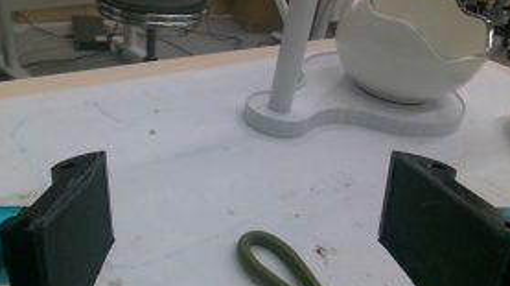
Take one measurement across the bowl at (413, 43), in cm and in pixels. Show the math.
True span ≈ 12.6 cm
Opposite edges: (344, 6), (473, 75)
Span in the image = √((473 − 344)² + (75 − 6)²) = 146 px
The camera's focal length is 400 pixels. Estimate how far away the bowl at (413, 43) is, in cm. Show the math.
Depth = focal length × true span ÷ span in the image = 400 × 12.6 ÷ 146 = 34.5 cm
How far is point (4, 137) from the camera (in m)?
0.279
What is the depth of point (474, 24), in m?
0.368
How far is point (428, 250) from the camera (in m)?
0.089
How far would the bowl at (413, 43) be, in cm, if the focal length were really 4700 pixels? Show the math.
Depth = focal length × true span ÷ span in the image = 4700 × 12.6 ÷ 146 = 405.6 cm
